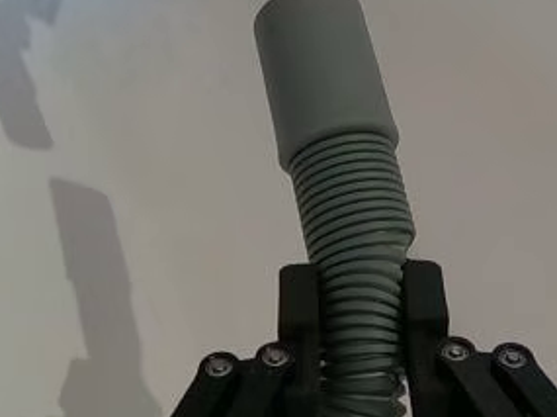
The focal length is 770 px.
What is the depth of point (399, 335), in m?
0.164
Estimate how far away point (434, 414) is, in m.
0.153
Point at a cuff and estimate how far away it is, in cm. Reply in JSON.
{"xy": [321, 71], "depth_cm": 18.4}
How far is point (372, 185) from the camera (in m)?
0.175
